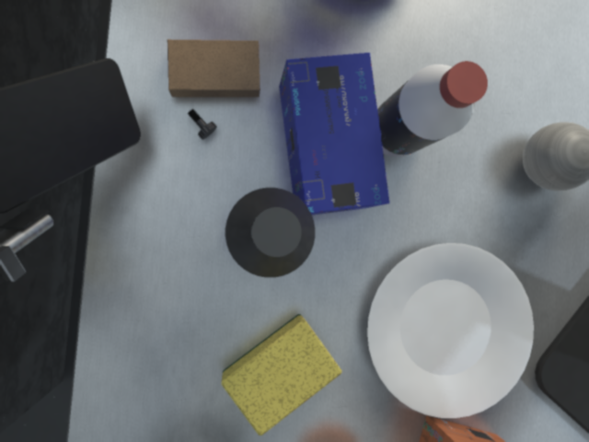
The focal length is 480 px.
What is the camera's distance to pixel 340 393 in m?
0.470

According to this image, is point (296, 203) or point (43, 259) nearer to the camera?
point (296, 203)

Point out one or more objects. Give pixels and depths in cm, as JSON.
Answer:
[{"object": "box", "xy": [213, 68], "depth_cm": 44.1}, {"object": "bottle", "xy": [270, 232], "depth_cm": 28.9}]

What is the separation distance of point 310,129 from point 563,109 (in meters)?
0.294

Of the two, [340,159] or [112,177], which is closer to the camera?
[340,159]

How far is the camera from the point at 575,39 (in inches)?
20.08

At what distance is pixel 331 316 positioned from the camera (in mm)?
471

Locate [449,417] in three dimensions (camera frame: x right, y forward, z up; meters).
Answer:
(0.149, 0.463, -0.189)

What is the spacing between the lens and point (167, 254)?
454 millimetres

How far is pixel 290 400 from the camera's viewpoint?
426mm

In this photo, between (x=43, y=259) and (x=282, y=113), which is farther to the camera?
(x=43, y=259)

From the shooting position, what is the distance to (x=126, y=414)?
44.5 centimetres

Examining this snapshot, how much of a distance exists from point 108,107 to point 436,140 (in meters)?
0.267

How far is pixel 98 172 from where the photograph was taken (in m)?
0.448

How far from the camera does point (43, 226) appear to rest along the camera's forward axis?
1.057 ft

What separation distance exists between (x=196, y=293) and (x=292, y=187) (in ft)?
0.447

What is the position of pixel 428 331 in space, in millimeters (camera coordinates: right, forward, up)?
(133, 478, -110)

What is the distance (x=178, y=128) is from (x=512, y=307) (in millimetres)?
372
